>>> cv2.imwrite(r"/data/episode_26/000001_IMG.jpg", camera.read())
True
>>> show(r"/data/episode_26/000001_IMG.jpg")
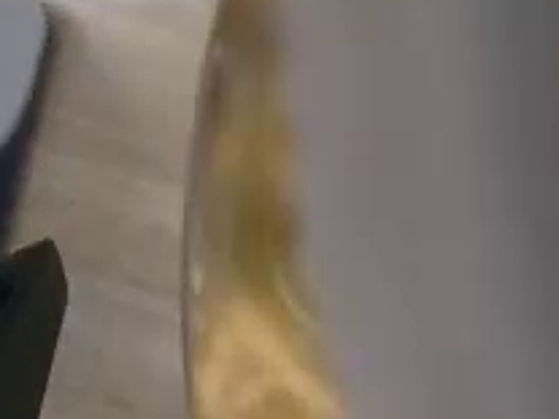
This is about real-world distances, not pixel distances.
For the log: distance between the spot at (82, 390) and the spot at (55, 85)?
2.6 in

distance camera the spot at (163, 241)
7.6 in

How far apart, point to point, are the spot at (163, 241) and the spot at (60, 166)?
1.1 in

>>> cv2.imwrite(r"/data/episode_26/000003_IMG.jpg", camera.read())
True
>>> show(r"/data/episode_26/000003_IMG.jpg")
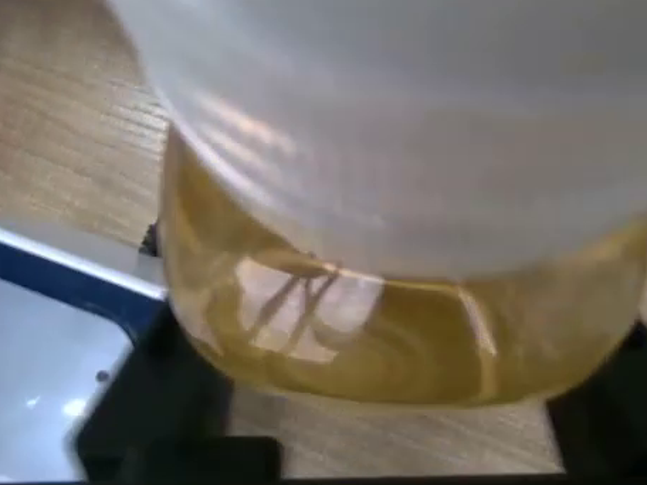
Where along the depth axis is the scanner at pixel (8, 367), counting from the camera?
5.3 in

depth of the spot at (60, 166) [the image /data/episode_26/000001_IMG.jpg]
7.7 in

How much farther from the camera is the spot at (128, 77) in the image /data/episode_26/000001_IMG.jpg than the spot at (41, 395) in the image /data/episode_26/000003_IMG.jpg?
2.3 in

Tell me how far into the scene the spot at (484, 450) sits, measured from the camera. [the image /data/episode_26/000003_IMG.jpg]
7.2 in

